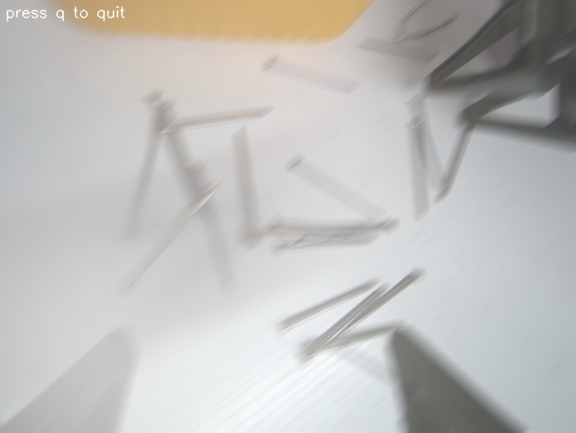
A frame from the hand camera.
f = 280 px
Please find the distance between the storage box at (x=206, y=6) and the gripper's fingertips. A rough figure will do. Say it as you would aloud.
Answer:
Seventeen centimetres
